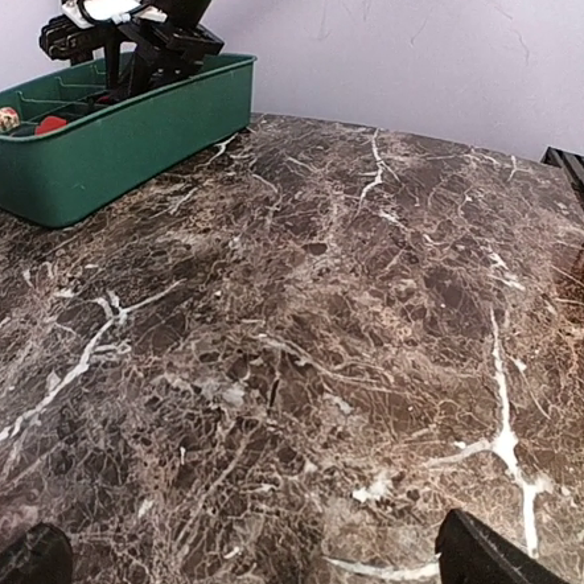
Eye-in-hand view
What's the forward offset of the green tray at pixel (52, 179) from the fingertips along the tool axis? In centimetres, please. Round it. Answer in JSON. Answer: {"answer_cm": 25}
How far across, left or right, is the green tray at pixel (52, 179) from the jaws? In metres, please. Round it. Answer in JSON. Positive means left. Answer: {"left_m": 0.15}
